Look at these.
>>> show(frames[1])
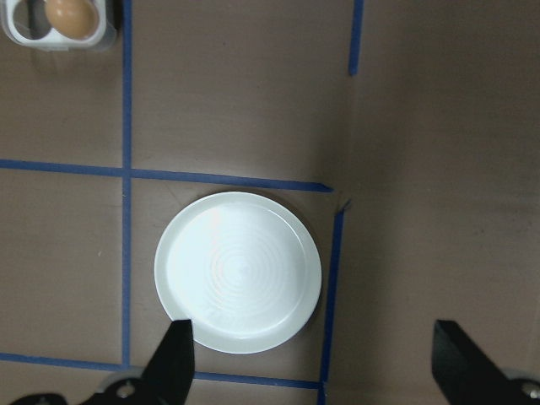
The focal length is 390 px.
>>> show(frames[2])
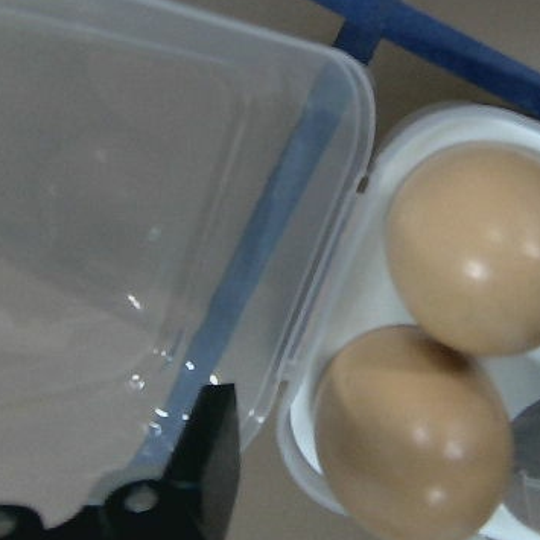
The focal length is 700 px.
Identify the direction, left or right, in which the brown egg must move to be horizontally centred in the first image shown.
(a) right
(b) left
a
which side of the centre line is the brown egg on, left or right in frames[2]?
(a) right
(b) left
a
